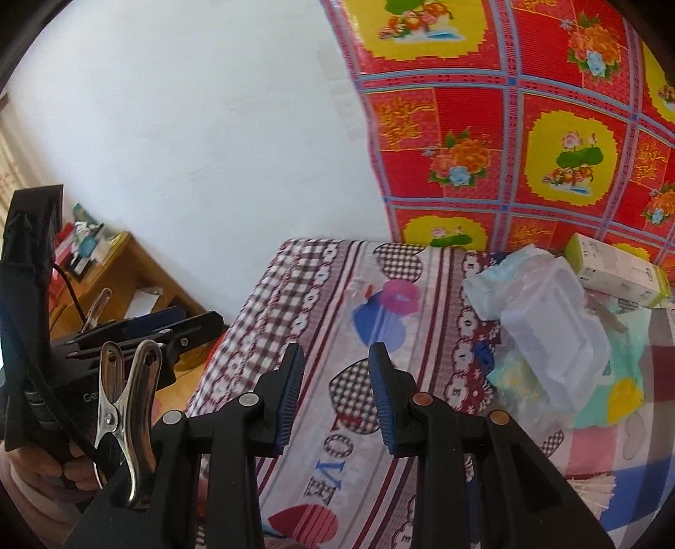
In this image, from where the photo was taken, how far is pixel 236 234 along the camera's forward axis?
49.9 centimetres

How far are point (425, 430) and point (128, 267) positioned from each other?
5.035 ft

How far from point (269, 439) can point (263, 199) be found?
0.382 metres

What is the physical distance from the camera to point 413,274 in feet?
1.042

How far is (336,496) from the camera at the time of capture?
188 mm

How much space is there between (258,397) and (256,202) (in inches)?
14.88

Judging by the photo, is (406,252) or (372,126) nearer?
(372,126)

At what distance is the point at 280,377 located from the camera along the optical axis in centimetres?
9.3

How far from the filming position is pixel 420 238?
335 mm

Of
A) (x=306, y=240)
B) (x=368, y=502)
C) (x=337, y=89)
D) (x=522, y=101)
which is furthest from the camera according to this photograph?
(x=306, y=240)

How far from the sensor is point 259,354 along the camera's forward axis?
1.029 ft

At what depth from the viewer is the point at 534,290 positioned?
0.487 feet

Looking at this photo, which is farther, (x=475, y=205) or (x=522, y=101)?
(x=475, y=205)

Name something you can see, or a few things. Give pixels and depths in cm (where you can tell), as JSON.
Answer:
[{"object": "red patterned wall covering", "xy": [527, 126], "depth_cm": 15.6}, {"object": "green-and-white carton", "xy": [616, 270]}, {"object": "cloth-covered table", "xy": [337, 304], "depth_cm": 32.6}]

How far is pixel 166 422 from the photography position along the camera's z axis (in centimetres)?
6.1

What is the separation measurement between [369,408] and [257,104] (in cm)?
36.1

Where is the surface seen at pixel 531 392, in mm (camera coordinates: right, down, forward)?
(162, 91, 160)

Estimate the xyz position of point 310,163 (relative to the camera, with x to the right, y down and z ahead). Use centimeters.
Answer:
(-3.5, -15.0, 30.2)
